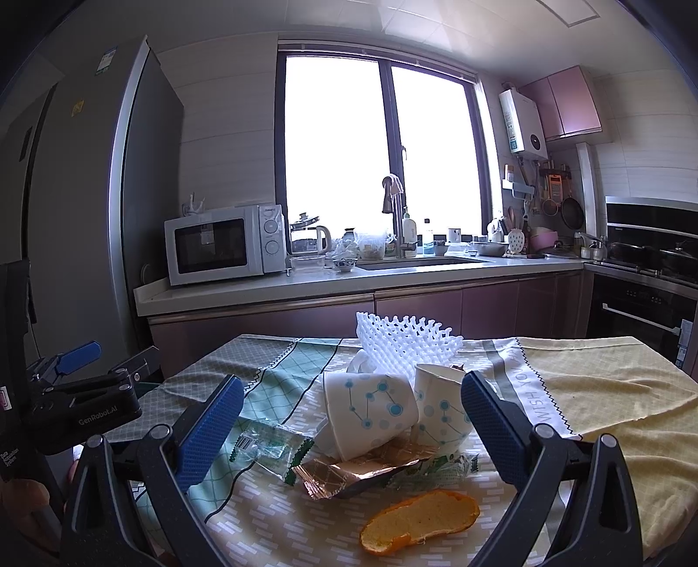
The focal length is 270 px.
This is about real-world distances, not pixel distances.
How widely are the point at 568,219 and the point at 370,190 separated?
154.4 centimetres

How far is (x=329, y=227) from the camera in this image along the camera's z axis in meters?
1.425

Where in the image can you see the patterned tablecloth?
[589, 384]

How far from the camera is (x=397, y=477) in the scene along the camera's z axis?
18.9 cm

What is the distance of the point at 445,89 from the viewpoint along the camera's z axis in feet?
4.638

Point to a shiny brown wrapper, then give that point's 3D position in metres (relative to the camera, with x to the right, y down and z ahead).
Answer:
[349, 476], at (-0.001, 0.130, 0.171)

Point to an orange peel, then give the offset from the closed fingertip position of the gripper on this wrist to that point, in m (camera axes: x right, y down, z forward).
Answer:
(419,519), offset (0.049, 0.120, 0.013)

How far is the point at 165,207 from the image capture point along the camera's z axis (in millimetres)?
893

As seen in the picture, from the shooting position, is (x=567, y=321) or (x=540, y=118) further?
(x=540, y=118)

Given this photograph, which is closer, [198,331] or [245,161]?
[198,331]

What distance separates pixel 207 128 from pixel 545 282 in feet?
6.147

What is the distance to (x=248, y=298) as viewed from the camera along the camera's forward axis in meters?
0.723

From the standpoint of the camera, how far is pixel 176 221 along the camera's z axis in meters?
0.788

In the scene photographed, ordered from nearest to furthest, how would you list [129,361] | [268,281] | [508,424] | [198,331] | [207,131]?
1. [508,424]
2. [129,361]
3. [198,331]
4. [268,281]
5. [207,131]

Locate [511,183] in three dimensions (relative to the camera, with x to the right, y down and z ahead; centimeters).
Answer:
(107.8, -79.9, 143.3)

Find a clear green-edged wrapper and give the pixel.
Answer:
[271, 445]

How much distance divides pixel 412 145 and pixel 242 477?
178.4 cm

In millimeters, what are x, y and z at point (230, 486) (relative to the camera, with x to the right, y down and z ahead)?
(-111, 170, 187)

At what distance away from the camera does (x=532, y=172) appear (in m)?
1.529

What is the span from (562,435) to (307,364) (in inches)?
15.50

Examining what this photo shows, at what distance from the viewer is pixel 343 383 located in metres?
0.239
